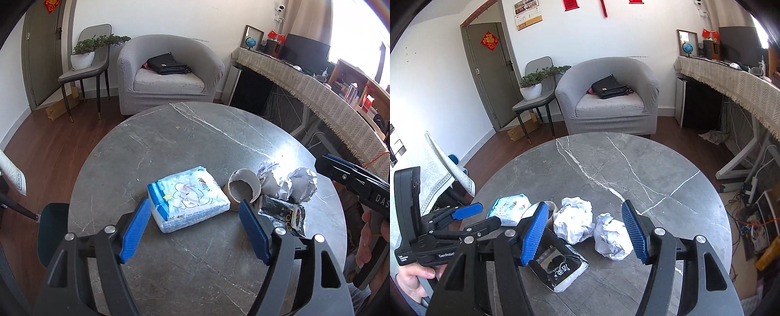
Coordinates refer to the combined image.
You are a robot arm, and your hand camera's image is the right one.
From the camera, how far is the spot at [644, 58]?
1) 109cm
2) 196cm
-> 1)
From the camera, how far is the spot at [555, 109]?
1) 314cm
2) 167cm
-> 2)
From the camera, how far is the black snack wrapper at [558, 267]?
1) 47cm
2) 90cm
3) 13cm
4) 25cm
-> 3)
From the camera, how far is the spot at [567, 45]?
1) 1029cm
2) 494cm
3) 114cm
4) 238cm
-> 3)
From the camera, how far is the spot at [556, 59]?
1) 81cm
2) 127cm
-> 2)
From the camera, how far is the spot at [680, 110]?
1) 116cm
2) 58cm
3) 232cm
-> 1)
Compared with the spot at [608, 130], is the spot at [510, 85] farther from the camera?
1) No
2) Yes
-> 2)
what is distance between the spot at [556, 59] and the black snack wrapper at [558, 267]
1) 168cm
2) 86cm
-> 1)
